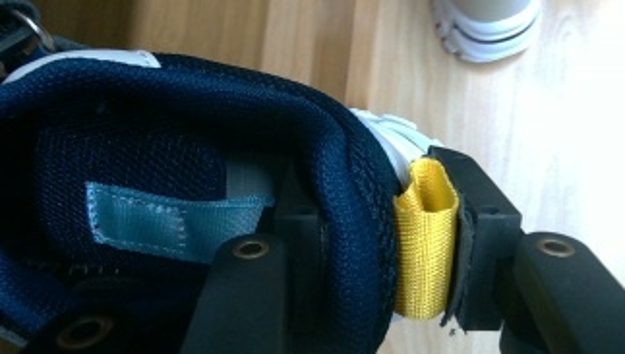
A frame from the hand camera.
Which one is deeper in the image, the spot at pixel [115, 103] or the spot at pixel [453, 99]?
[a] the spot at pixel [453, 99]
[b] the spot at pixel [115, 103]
a
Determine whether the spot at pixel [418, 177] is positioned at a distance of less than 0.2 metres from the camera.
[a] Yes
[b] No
a
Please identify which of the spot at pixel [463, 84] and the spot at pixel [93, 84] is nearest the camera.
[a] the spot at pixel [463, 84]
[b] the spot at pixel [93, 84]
b
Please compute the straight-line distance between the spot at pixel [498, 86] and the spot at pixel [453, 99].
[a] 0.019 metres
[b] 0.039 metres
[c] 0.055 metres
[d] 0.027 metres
b
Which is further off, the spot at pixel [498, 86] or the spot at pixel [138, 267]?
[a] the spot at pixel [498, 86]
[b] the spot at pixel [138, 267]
a
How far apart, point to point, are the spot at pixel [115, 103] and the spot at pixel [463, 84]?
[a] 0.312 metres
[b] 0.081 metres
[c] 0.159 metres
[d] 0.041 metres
a
